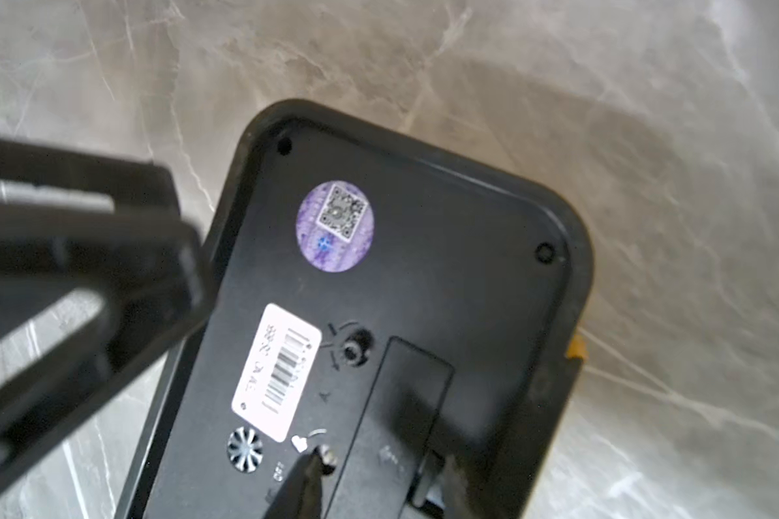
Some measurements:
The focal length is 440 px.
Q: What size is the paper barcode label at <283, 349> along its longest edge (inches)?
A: About 1.3in.
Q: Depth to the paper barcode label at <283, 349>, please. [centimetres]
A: About 12.4cm.
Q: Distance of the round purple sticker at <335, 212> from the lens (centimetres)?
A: About 12.0cm.
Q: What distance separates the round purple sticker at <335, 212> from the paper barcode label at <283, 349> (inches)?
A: About 1.5in.
